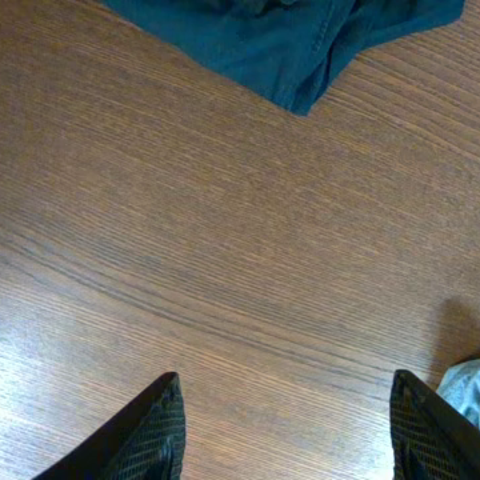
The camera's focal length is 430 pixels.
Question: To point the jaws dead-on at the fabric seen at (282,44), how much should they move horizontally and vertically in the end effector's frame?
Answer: Left: 0.4 centimeters, up: 6.5 centimeters

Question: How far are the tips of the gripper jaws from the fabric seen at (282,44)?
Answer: Around 17.8 centimeters

